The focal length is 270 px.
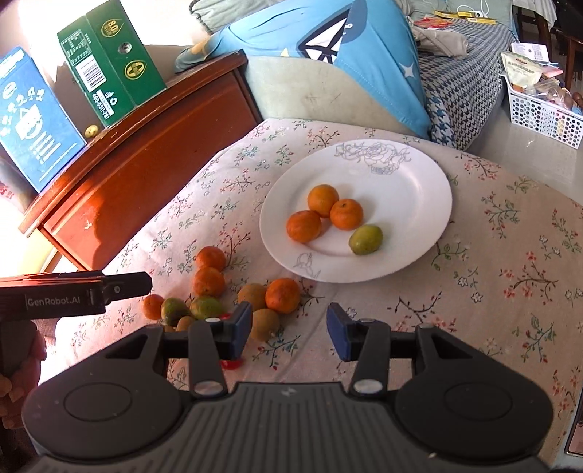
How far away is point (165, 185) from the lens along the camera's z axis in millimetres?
434

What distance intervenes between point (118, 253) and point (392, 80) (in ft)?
1.641

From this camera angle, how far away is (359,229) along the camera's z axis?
228 mm

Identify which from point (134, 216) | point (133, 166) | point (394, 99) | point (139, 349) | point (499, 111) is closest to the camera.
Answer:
point (139, 349)

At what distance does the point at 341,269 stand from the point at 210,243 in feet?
0.583

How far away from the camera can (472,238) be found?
20.4 cm

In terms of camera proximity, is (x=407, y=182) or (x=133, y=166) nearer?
(x=407, y=182)

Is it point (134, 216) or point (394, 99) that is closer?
point (394, 99)

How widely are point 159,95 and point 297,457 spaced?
0.456m

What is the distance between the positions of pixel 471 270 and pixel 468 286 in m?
0.015

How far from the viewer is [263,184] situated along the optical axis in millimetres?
363

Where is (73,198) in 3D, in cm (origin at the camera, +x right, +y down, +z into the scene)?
(-33.7, -7.2, 32.6)

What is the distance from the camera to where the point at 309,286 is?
0.239 m

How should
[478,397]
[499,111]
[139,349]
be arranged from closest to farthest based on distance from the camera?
1. [478,397]
2. [139,349]
3. [499,111]

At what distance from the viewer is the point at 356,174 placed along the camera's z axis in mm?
302

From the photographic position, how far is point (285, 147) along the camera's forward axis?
40.4 centimetres

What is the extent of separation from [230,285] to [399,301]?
166 mm

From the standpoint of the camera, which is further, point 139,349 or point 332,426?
point 139,349

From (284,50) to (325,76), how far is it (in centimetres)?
8.2

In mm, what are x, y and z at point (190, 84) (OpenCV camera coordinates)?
(-160, -264, 369)

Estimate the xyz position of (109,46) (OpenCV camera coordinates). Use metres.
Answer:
(-0.257, -0.287, 0.247)

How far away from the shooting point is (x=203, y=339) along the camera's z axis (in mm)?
79

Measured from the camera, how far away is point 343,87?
0.330 m
